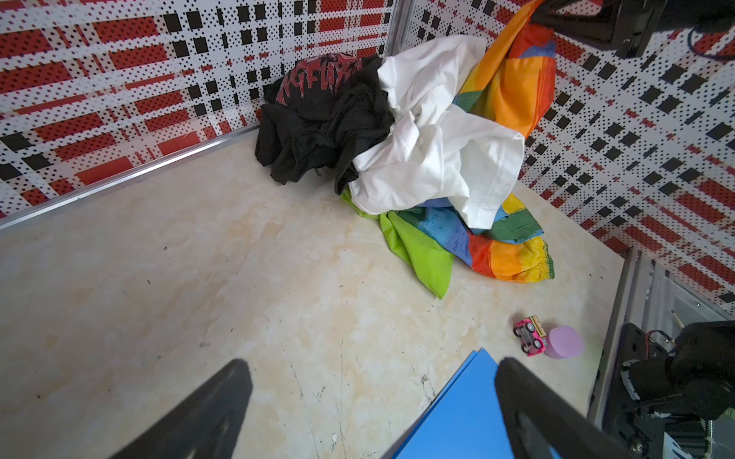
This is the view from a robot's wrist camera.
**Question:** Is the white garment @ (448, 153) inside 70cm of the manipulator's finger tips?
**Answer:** Yes.

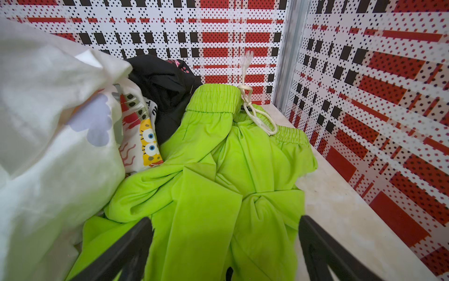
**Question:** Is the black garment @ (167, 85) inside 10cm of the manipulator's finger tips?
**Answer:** No.

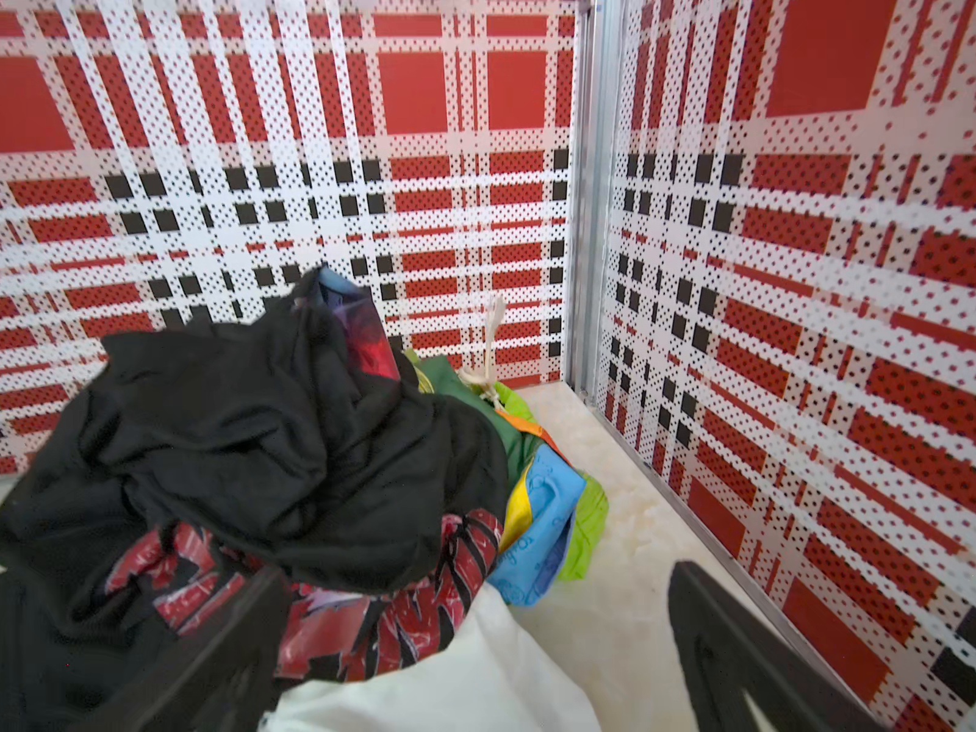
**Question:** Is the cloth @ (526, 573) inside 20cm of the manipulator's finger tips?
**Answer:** Yes.

